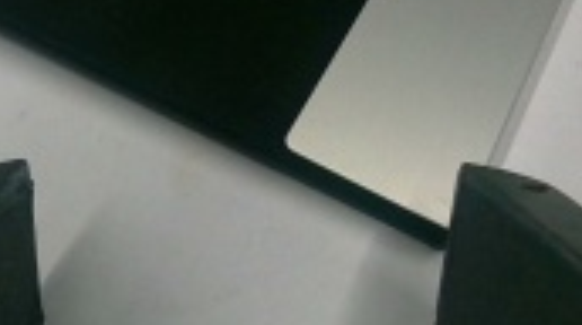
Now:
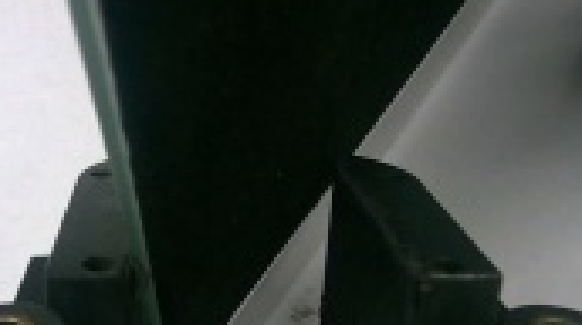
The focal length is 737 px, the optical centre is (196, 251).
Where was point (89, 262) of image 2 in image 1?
on the gripper
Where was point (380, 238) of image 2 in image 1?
on the gripper
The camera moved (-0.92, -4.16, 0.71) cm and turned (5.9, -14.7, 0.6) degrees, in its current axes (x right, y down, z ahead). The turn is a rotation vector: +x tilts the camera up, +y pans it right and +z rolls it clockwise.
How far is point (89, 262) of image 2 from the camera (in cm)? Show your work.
Match in image 1: it moves with the camera, so can't triangulate
Depth by eye ~ 8.2 cm
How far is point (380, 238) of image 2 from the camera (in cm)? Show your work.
Match in image 1: it moves with the camera, so can't triangulate
Depth by eye ~ 8.6 cm
